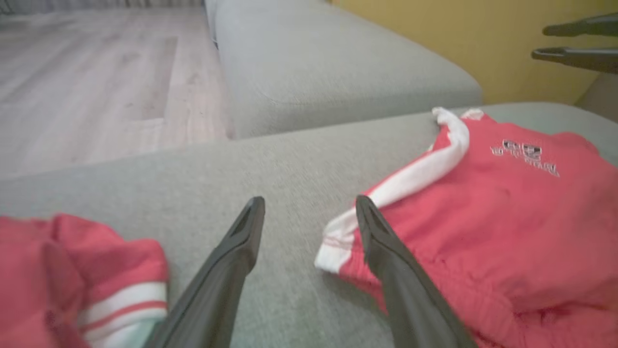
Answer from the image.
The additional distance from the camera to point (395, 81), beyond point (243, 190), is 29 centimeters.
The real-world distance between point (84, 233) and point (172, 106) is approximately 105 centimeters.
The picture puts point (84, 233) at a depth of 12 centimeters.
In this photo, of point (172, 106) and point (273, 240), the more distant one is point (172, 106).
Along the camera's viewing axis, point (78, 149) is 76 centimeters out.
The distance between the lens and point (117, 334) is 10 centimeters.
